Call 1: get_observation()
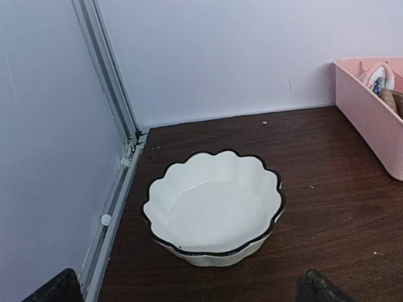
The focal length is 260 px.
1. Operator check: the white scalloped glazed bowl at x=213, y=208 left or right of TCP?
Right.
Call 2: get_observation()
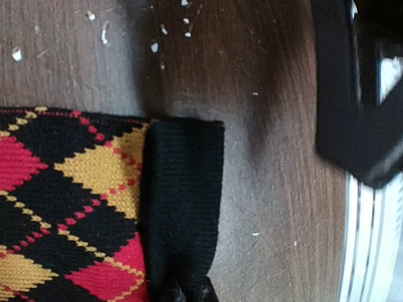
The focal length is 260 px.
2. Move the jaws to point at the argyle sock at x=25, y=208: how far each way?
Left by 50 millimetres, up by 44 millimetres.
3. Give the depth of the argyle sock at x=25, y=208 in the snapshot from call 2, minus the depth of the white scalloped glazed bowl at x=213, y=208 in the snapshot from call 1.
-214 millimetres.
